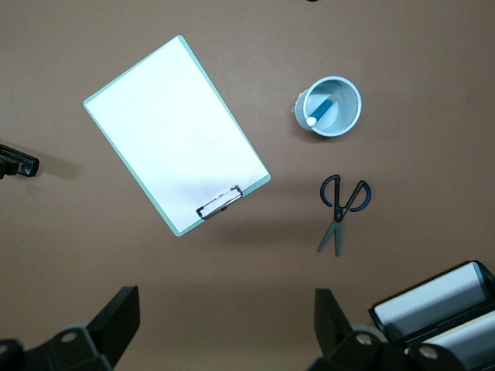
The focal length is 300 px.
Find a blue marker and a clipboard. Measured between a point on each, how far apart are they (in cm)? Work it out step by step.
Blue marker: at (312, 120), depth ≈ 44.3 cm
Clipboard: at (162, 115), depth ≈ 55.2 cm
Gap across the image ≈ 25.5 cm
Depth gap = 55.2 - 44.3 = 10.9 cm
Distance = √(gap across the image² + depth gap²) = √(25.5² + 10.9²) = 27.7 cm
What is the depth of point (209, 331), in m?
0.63
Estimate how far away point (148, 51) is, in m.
0.54
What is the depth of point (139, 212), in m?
0.59
